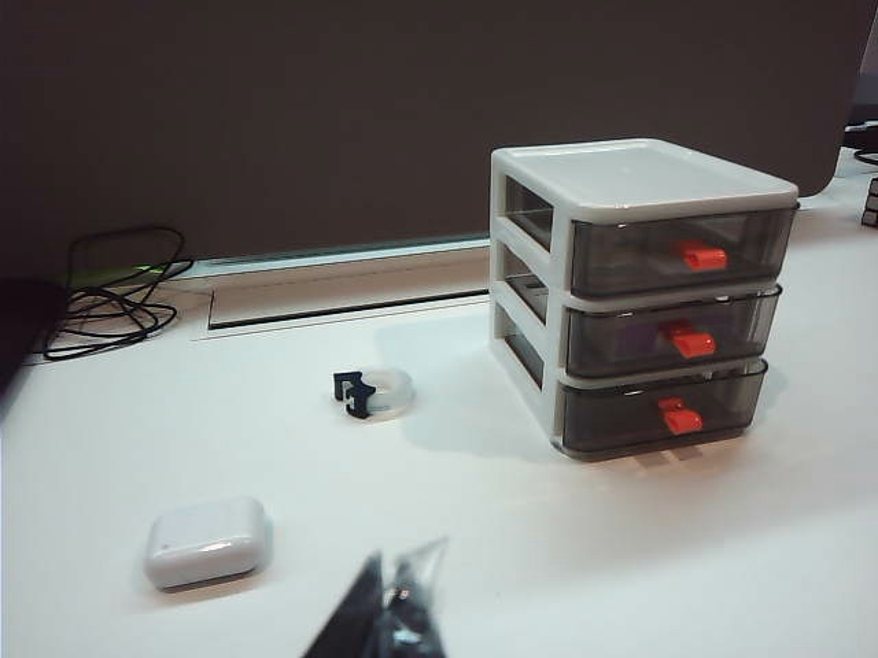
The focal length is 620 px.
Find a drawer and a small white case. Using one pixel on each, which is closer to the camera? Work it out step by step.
Drawer: pixel (633, 418), depth ~ 36.6 cm
Small white case: pixel (211, 540), depth ~ 30.0 cm
Comparison: 30.0 < 36.6
Closer to the camera: small white case
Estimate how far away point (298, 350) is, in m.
0.500
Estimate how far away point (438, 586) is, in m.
0.293
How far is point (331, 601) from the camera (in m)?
0.286
